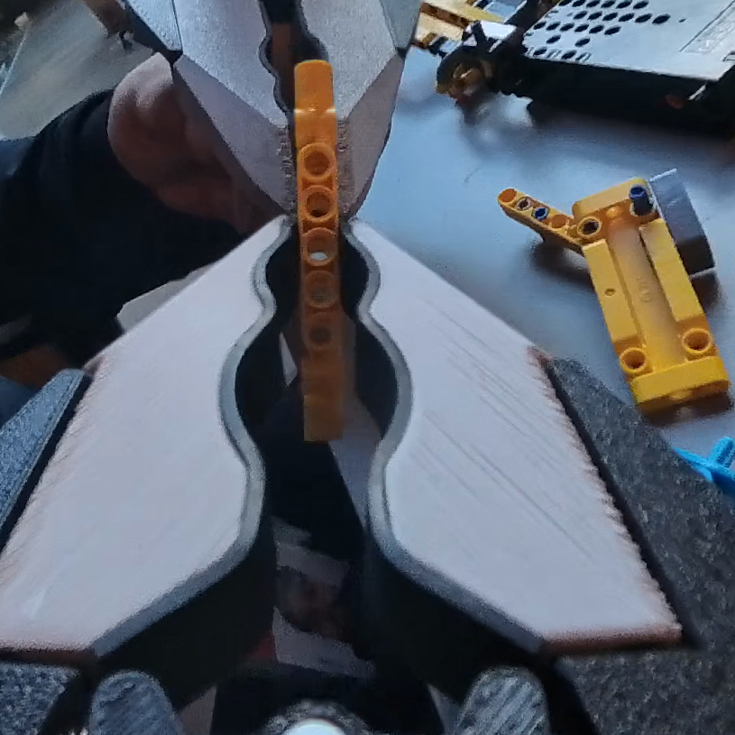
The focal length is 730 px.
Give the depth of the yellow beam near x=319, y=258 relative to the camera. 134 millimetres.
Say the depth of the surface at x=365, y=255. 121 millimetres.
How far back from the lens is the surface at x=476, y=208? 295 millimetres.
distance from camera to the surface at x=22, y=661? 64 millimetres.
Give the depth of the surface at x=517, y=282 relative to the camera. 257 millimetres.
